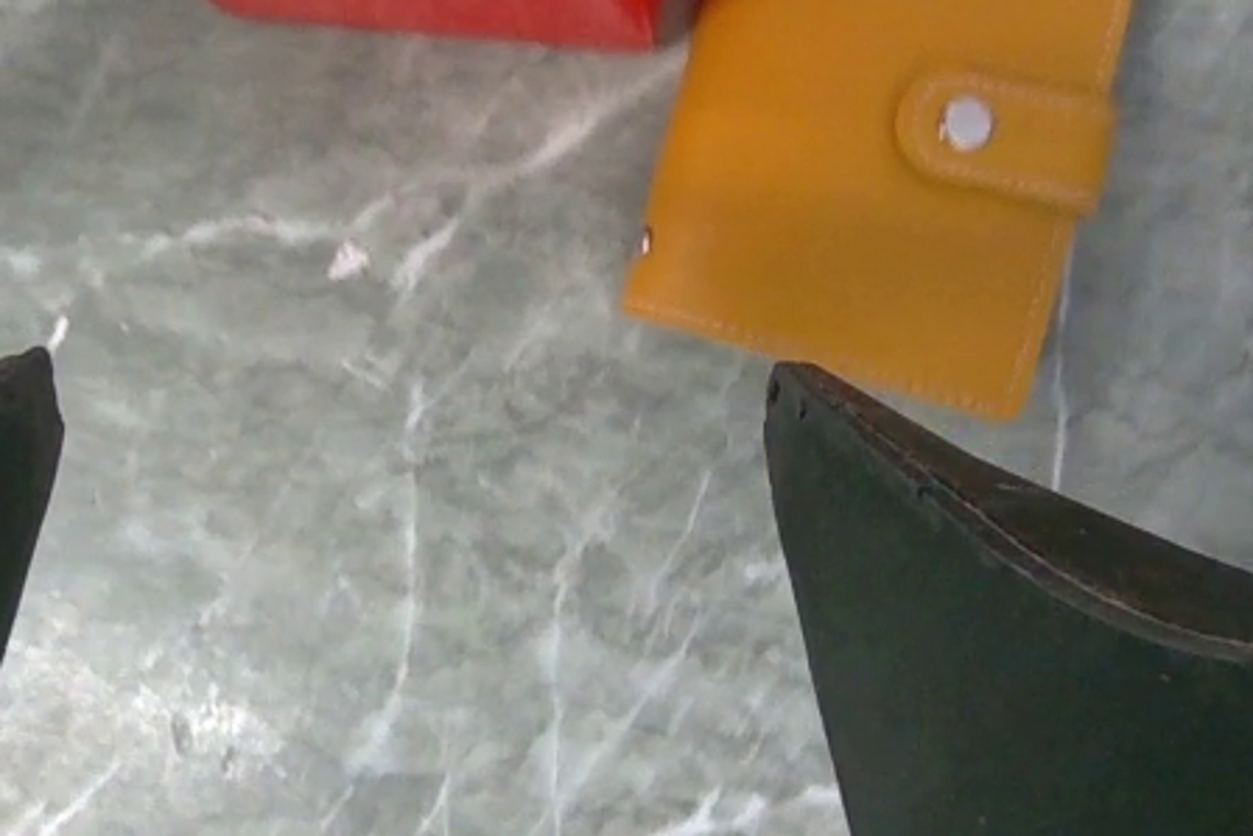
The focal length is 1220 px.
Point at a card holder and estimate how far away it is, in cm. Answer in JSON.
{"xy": [876, 188], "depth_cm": 23.3}
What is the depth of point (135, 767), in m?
0.274
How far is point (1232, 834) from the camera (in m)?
0.061
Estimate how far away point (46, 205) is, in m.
0.298
